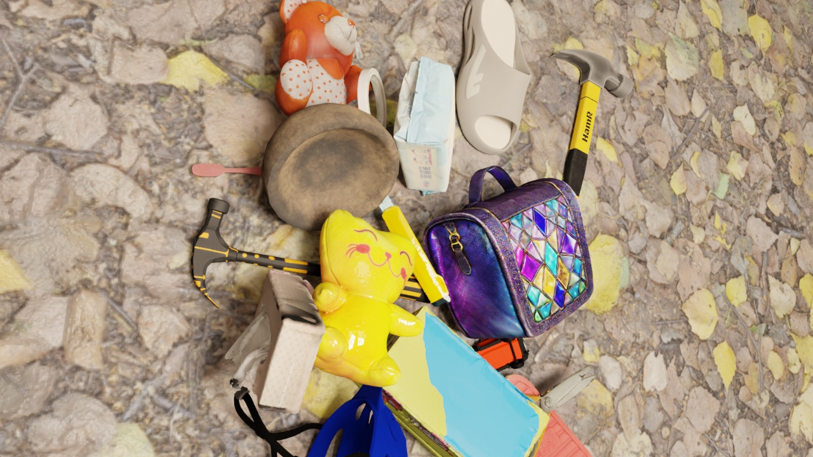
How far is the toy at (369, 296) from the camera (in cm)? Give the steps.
Edge pixels: (377, 229), (358, 384)
Real size ~ 17.9 cm
Size in the image = sqrt((377 - 358)**2 + (384 - 229)**2) = 156 px
Focal length ~ 580 px
Depth = focal length * real size / size in the image = 580 * 17.9 / 156 = 66.6 cm
